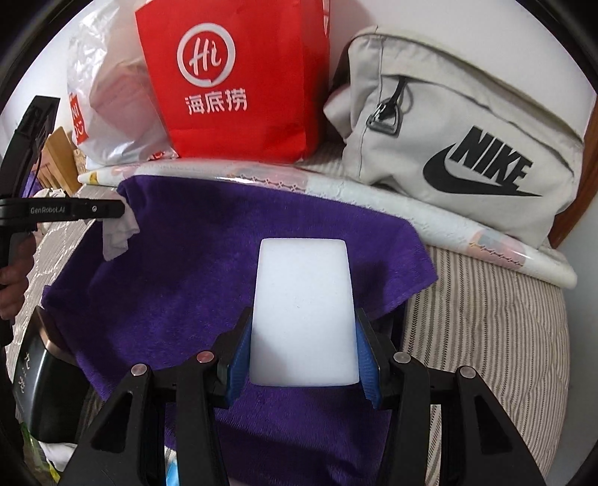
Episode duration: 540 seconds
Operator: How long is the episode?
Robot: 540 seconds
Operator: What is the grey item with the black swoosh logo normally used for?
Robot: It is a bag, normally used for carrying personal belongings.
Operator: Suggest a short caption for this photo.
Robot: Robot gripper holding a white block over purple cloth
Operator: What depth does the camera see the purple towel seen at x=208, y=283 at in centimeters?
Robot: approximately 18.2 cm
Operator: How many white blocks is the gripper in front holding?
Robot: The gripper is holding one white block.
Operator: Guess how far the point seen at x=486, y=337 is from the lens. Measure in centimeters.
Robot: approximately 15.1 cm
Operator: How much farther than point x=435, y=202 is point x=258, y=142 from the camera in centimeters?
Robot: approximately 6.2 cm
